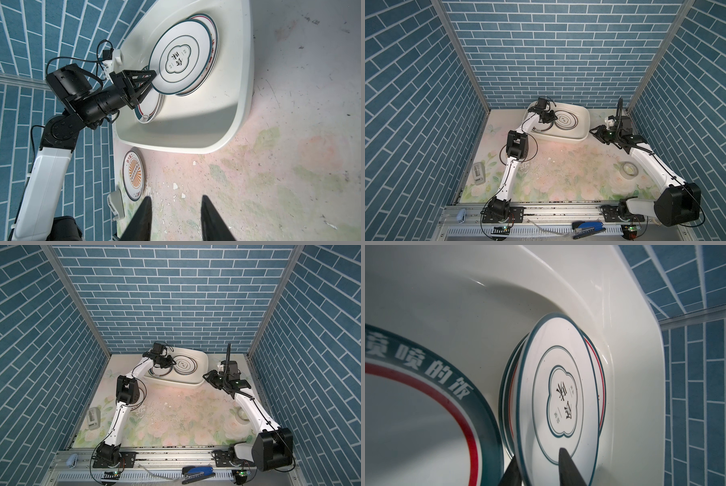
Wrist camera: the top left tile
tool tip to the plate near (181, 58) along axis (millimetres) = 323
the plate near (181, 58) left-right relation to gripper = right
